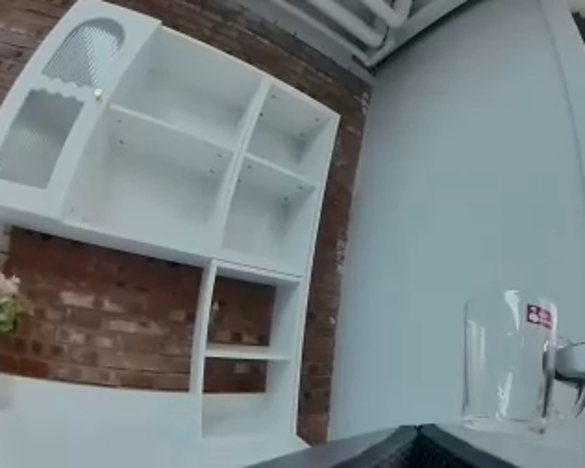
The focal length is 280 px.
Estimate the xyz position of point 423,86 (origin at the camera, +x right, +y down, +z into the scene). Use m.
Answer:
(0.566, -0.752, 1.227)

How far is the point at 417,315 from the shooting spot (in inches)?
33.06

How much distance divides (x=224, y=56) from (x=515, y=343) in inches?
44.69

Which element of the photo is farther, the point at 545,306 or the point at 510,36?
the point at 510,36

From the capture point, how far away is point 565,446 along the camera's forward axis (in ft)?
0.934

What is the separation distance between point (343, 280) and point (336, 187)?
1.538ft

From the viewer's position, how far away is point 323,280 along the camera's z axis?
4.256 feet

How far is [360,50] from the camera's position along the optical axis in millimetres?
1453

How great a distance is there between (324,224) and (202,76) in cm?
79.1

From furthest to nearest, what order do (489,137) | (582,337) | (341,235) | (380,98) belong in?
(380,98)
(341,235)
(489,137)
(582,337)

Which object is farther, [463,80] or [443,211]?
[463,80]

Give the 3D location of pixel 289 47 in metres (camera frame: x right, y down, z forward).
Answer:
(-0.081, -1.009, 1.502)

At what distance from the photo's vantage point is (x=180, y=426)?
0.735 m

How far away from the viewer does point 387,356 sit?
91.0cm

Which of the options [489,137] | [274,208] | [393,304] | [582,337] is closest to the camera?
[582,337]

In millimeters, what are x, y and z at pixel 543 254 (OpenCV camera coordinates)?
(605, 26, 505)

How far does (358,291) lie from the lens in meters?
1.187

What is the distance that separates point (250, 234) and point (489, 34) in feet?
4.323

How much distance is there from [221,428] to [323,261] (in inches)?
31.57

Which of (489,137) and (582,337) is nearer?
(582,337)

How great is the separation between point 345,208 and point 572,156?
1046 millimetres

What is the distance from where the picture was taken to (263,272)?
2.883 feet

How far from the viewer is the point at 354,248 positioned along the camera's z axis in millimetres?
1303
